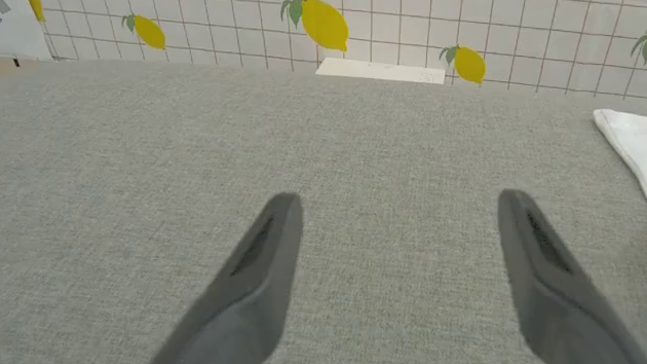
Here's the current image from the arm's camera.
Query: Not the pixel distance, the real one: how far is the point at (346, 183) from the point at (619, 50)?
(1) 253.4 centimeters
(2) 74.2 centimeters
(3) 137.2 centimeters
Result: (2)
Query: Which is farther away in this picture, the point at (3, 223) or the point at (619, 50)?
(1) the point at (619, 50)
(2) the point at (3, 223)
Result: (1)
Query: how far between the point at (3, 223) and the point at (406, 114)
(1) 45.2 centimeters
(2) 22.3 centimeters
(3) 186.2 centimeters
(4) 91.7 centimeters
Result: (2)
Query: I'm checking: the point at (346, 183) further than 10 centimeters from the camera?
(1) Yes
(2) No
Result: (1)
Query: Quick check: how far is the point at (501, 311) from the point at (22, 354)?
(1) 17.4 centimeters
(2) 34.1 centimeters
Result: (1)
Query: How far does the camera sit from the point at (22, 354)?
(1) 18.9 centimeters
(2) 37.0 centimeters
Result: (1)
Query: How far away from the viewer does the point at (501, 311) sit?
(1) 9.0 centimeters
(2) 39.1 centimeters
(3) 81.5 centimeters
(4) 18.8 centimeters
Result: (4)
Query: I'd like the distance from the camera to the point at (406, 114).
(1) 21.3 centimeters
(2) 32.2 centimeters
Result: (2)
